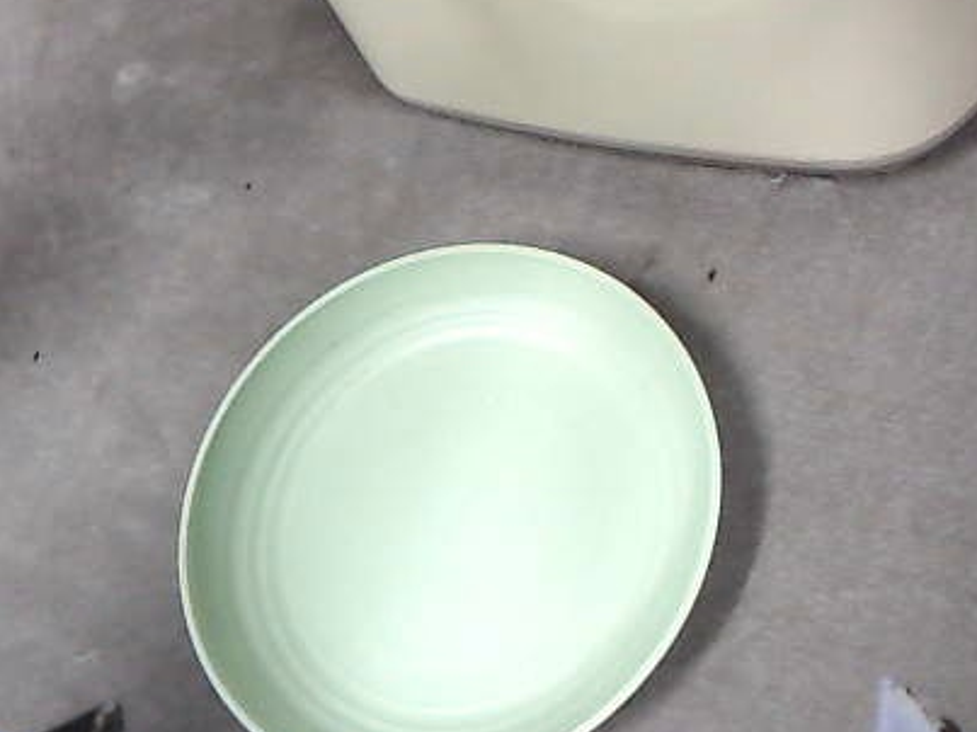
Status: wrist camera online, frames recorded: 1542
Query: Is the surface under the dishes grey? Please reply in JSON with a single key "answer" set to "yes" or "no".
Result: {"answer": "yes"}
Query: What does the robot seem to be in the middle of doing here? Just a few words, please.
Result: Probably reaching for a dish
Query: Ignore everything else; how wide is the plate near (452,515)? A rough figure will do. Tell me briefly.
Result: Best guess: 0.19 meters.
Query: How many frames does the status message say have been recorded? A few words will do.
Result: 1542 frames
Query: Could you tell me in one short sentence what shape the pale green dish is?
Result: The pale green dish is round.
